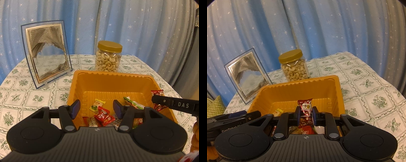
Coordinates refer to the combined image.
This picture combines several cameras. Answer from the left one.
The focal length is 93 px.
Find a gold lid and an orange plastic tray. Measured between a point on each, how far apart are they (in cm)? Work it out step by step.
Gold lid: at (110, 46), depth ≈ 30.3 cm
Orange plastic tray: at (112, 79), depth ≈ 29.0 cm
Offset in the image plane ≈ 11.3 cm
Depth offset = 30.3 − 29.0 = 1.3 cm
Total distance = √(offset in the image plane² + depth offset²) = √(11.3² + 1.3²) = 11.4 cm
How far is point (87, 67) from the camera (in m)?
0.444
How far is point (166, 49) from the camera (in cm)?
82.4
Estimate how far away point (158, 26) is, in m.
0.618
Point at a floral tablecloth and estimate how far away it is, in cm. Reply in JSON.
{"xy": [25, 97], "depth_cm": 23.9}
